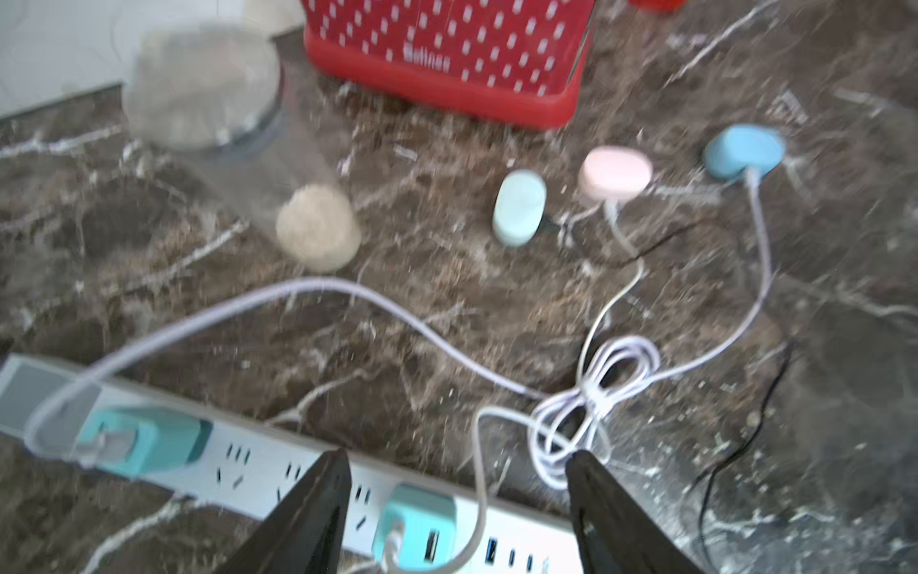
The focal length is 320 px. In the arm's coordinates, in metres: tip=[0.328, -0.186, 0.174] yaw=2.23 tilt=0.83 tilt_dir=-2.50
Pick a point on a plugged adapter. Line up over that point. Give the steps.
Plugged adapter: pixel (419, 511)
Where the gripper would land: (451, 437)
Error right in the picture ~ -0.017 m
Error up in the picture ~ -0.029 m
Picture right, in the arm's axes = (cos(yaw), sin(yaw)) = (cos(2.23), sin(2.23)) = (-0.612, 0.790)
Picture up, in the arm's axes = (-sin(yaw), cos(yaw)) = (-0.790, -0.612)
Move = error right * picture right + error up * picture up = -0.017 * (-0.612, 0.790) + (-0.029) * (-0.790, -0.612) = (0.033, 0.004) m
Goal = tip + move = (0.328, -0.186) + (0.033, 0.004) = (0.361, -0.182) m
Distance to move = sqrt(0.033**2 + 0.004**2) = 0.033 m
Already lined up (within 0.02 m)? 0.033 >= 0.02, so no
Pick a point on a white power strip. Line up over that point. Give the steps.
White power strip: pixel (253, 461)
Where the gripper would land: (451, 437)
Error right in the picture ~ -0.130 m
Error up in the picture ~ -0.012 m
Picture right, in the arm's axes = (cos(yaw), sin(yaw)) = (cos(2.23), sin(2.23)) = (-0.612, 0.790)
Picture up, in the arm's axes = (-sin(yaw), cos(yaw)) = (-0.790, -0.612)
Move = error right * picture right + error up * picture up = -0.130 * (-0.612, 0.790) + (-0.012) * (-0.790, -0.612) = (0.089, -0.095) m
Goal = tip + move = (0.328, -0.186) + (0.089, -0.095) = (0.417, -0.281) m
Distance to move = sqrt(0.089**2 + (-0.095)**2) = 0.130 m
Already lined up (within 0.02 m)? 0.130 >= 0.02, so no
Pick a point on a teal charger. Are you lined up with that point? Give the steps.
Teal charger: pixel (170, 435)
Where the gripper would land: (451, 437)
Error right in the picture ~ -0.161 m
Error up in the picture ~ 0.005 m
Picture right, in the arm's axes = (cos(yaw), sin(yaw)) = (cos(2.23), sin(2.23)) = (-0.612, 0.790)
Picture up, in the arm's axes = (-sin(yaw), cos(yaw)) = (-0.790, -0.612)
Move = error right * picture right + error up * picture up = -0.161 * (-0.612, 0.790) + 0.005 * (-0.790, -0.612) = (0.095, -0.130) m
Goal = tip + move = (0.328, -0.186) + (0.095, -0.130) = (0.423, -0.316) m
Distance to move = sqrt(0.095**2 + (-0.130)**2) = 0.161 m
Lined up (within 0.02 m)? 0.161 >= 0.02, so no
